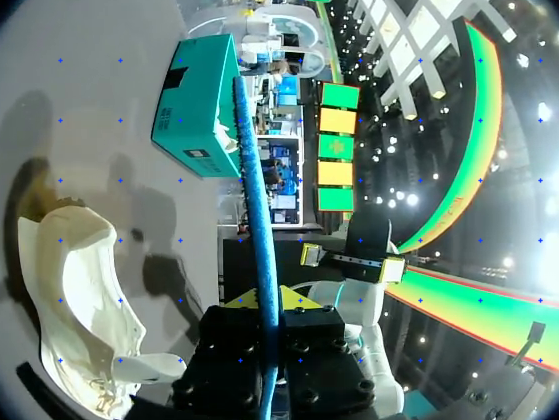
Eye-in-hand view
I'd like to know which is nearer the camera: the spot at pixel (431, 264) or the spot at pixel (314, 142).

In this photo, of the spot at pixel (431, 264) and the spot at pixel (314, 142), the one closer to the camera is the spot at pixel (431, 264).

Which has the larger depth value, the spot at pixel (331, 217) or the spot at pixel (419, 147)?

Between the spot at pixel (331, 217) and the spot at pixel (419, 147), the more distant from the lens is the spot at pixel (331, 217).

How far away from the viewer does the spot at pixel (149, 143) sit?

The estimated depth of the spot at pixel (149, 143) from the camera is 0.35m.

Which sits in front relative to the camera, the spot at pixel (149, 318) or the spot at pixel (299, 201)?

Of the two, the spot at pixel (149, 318) and the spot at pixel (299, 201), the one nearest the camera is the spot at pixel (149, 318).

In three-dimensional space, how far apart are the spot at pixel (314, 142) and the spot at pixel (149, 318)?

The actual distance between the spot at pixel (314, 142) and the spot at pixel (149, 318) is close to 7.15m.

